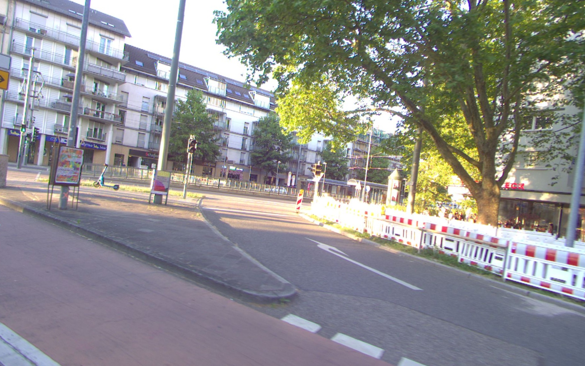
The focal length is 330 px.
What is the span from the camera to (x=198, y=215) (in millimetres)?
11350

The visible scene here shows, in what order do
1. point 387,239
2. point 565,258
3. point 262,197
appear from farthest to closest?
point 262,197 > point 387,239 > point 565,258

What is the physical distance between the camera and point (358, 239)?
12488 millimetres

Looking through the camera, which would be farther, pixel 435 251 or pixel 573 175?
pixel 573 175

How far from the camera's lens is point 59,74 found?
41658 millimetres

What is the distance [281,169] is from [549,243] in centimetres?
4905

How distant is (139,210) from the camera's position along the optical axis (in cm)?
1019

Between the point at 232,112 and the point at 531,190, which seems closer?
the point at 531,190

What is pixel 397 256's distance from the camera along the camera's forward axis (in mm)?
9830

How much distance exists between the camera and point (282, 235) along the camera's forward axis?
1034 cm

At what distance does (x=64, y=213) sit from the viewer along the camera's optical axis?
7647 mm

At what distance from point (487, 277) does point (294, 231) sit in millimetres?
5957

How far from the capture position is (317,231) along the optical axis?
13070 millimetres

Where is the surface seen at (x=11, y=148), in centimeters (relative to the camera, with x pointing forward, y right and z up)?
(4210, -3663, 429)

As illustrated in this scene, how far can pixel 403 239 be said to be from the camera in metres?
11.7

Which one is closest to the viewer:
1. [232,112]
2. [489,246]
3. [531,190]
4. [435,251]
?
[489,246]

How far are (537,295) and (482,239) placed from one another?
83.9 inches

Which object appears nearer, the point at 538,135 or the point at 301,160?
the point at 538,135

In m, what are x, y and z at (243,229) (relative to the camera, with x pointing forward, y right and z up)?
(10.32, -1.53, -1.41)

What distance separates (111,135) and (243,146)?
23.3m

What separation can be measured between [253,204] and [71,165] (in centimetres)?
1480

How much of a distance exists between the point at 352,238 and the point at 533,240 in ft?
19.7

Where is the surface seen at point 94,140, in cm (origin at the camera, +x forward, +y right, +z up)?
(4584, -2784, 574)
